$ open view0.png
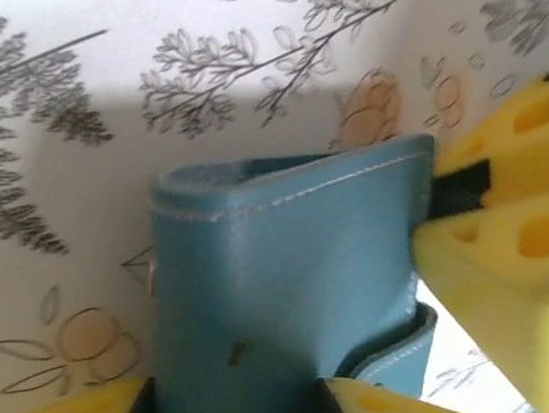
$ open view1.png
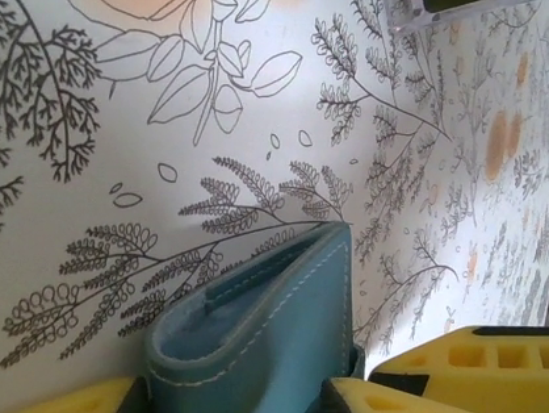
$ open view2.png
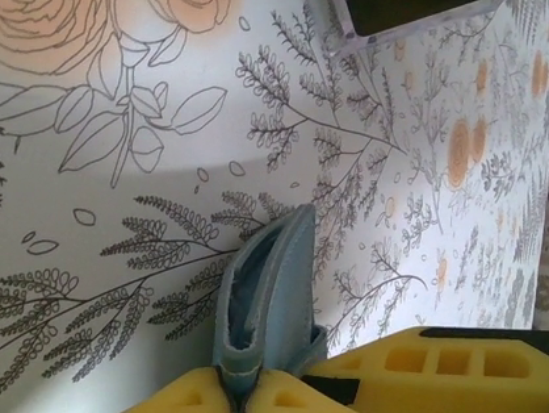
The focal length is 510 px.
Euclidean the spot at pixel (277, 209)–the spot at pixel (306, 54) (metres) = 0.048
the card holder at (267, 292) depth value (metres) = 0.104
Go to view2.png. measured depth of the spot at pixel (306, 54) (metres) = 0.157
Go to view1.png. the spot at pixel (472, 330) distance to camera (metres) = 0.167
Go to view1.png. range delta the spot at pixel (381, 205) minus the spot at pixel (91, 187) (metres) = 0.098
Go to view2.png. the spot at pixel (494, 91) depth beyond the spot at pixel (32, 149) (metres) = 0.262
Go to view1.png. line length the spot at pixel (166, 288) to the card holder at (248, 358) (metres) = 0.022
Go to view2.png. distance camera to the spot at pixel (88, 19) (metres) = 0.094
